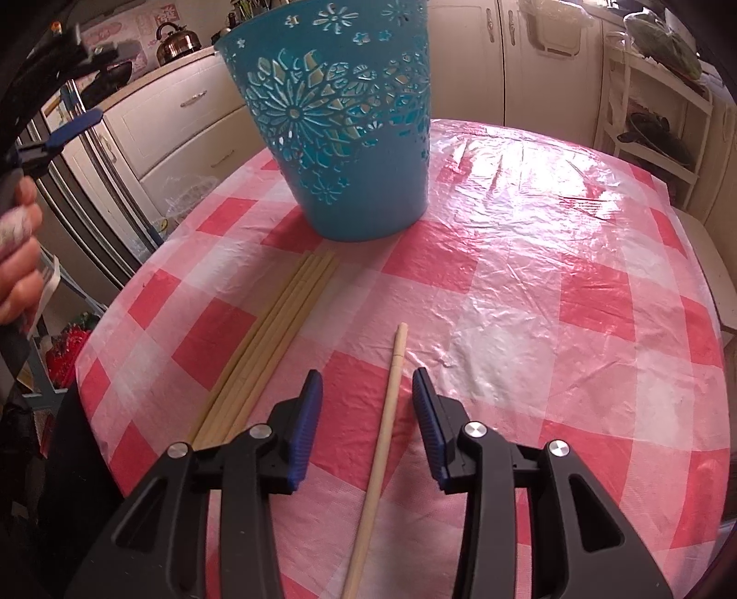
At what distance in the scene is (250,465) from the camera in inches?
2.47

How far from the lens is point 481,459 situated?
2.55 inches

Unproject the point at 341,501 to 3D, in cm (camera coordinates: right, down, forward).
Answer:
(-1.1, 8.1, 10.0)

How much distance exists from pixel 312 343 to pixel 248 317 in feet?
0.170

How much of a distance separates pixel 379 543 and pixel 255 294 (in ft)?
0.534

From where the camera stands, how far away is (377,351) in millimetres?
141

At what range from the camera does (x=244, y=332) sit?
0.533ft

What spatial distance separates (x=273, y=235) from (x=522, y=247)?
7.33 inches

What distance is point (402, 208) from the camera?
176 mm

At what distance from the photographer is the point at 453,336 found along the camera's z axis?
137mm

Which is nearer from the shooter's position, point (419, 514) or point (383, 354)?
point (419, 514)

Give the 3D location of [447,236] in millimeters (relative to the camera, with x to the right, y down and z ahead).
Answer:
(53, -48, 179)

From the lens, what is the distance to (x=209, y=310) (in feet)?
0.589

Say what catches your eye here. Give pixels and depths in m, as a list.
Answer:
- teal cut-out basket (341, 129): 0.120 m
- pink checked tablecloth (529, 258): 0.156 m

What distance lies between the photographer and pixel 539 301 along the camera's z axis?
13.7 centimetres

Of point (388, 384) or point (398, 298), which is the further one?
point (398, 298)

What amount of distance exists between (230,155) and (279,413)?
1339 mm

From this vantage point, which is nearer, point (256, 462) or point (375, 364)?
point (256, 462)
